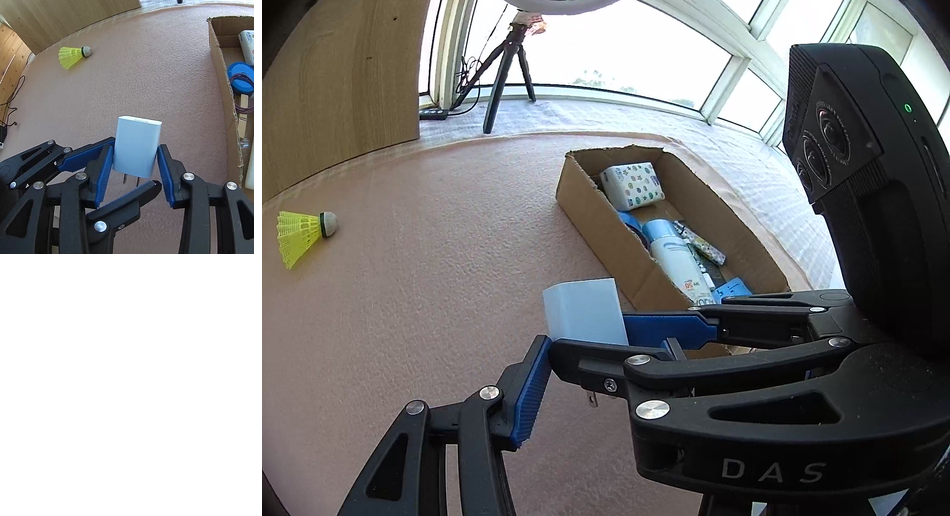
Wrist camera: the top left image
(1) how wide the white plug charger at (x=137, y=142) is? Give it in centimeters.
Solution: 3.4 centimeters
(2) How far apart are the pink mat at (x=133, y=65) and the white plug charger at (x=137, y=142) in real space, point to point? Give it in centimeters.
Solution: 19.1 centimeters
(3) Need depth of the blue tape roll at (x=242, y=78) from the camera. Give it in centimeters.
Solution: 15.5 centimeters
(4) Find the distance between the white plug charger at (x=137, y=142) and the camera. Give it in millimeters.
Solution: 111 millimeters
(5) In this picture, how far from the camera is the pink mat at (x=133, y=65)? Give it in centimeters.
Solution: 26.7 centimeters
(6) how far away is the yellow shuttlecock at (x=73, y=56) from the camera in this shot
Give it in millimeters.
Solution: 323 millimeters
